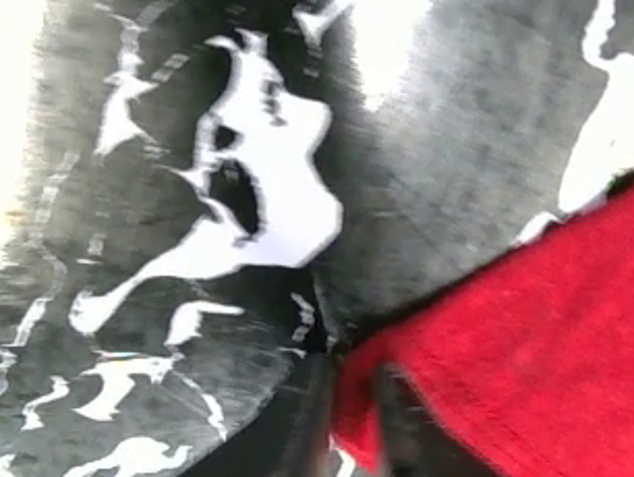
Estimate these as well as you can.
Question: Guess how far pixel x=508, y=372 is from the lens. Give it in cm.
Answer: 15.4 cm

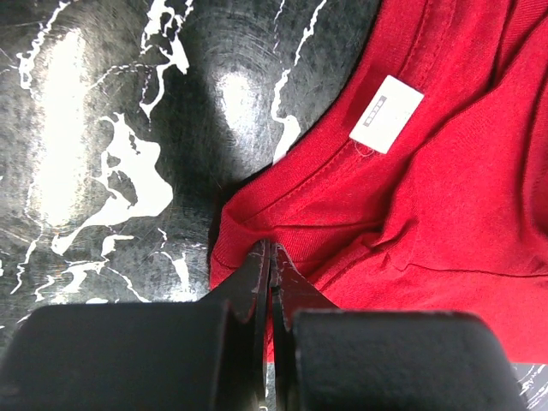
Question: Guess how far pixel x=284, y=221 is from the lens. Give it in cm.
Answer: 14.5 cm

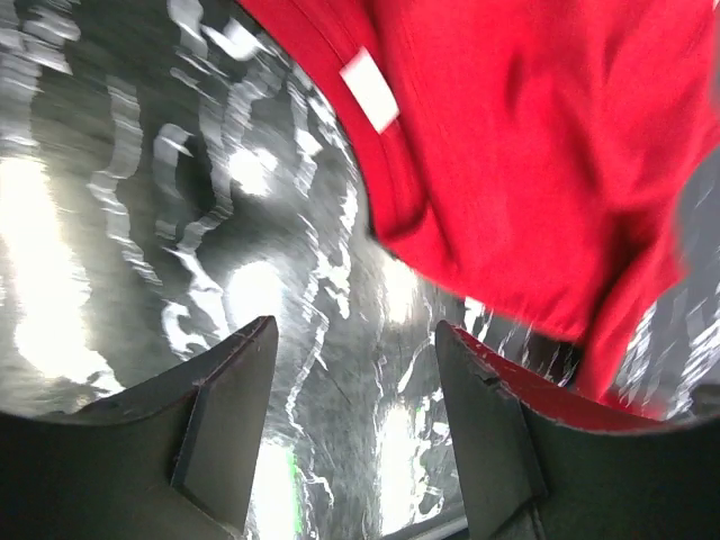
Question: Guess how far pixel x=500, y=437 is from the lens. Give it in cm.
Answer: 8.6 cm

